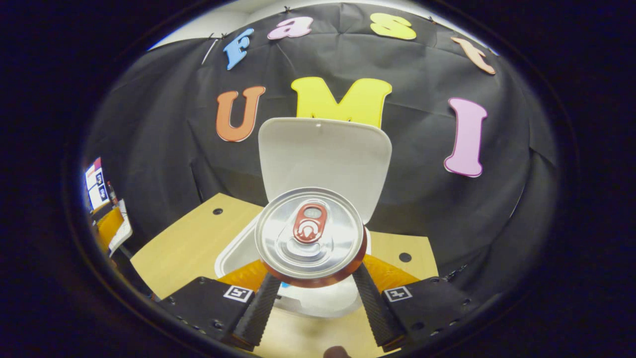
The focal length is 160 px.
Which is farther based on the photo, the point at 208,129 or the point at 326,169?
the point at 208,129

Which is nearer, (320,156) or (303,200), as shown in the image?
(303,200)

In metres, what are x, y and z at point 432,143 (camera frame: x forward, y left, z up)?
(0.376, -0.354, 0.176)

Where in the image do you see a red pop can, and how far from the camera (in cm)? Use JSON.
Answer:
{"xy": [310, 236], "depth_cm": 9.3}

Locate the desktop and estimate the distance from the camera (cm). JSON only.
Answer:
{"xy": [405, 256], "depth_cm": 47.0}

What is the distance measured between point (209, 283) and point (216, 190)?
36.26 inches

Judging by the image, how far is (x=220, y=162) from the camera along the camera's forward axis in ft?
2.338

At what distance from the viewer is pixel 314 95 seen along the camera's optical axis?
43.6 cm

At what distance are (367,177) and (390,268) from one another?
14.1 cm

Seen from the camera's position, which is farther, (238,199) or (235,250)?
(238,199)

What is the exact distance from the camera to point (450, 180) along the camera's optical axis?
0.400 metres

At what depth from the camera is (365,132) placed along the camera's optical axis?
0.171m

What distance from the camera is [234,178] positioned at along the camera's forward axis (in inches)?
28.64

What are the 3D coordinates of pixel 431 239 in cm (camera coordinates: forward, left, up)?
(53.7, -49.3, -21.4)

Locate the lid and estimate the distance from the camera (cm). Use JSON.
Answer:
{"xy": [323, 154], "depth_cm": 20.3}

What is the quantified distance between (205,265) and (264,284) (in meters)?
0.495

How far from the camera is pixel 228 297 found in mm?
58

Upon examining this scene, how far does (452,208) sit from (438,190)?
0.383ft

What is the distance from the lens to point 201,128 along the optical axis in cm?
61.6

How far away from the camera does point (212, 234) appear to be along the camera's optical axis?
1.761 feet
